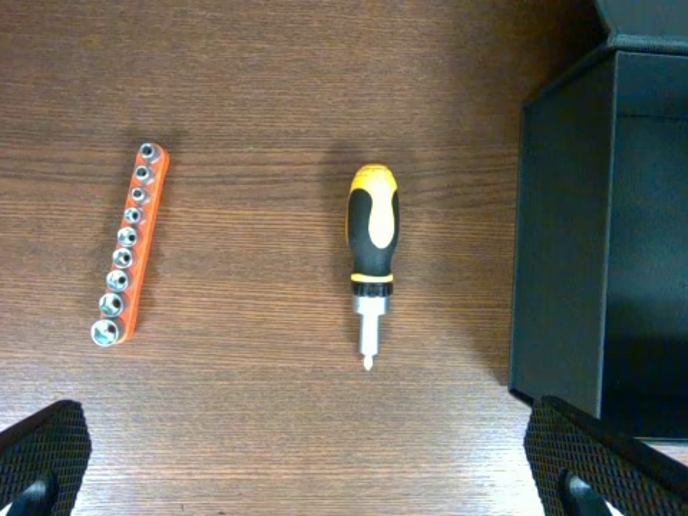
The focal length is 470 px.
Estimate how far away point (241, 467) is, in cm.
28.6
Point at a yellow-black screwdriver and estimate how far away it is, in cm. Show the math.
Pixel: (371, 221)
Endpoints: (372, 165), (372, 359)
Span in pixels = 359 - 165 = 194 px
Actual span: about 11.3 cm
Depth = focal length * actual span / span in pixels = 470 * 11.3 / 194 = 27.4 cm
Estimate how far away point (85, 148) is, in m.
0.285
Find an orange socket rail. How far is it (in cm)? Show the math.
Pixel: (113, 328)
Endpoints: (108, 346), (160, 146)
Span in pixels = sqrt((160 - 108)^2 + (346 - 146)^2) = 207 px
Actual span: about 12.0 cm
Depth = focal length * actual span / span in pixels = 470 * 12.0 / 207 = 27.2 cm
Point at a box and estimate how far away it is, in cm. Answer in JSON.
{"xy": [639, 334], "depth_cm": 28.9}
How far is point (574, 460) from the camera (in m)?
0.080
